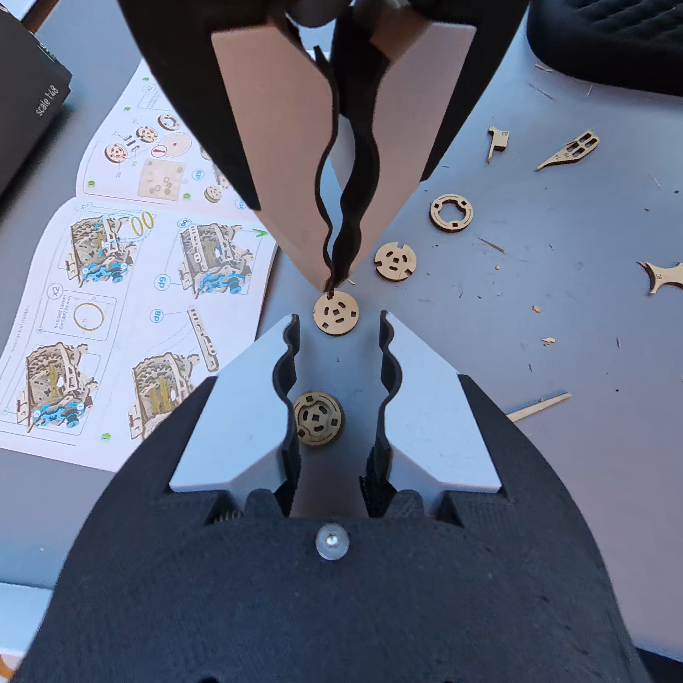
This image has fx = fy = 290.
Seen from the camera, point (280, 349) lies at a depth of 10.6 centimetres.
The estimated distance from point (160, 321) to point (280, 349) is 10.1 centimetres.
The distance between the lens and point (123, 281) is 16.8 centimetres.
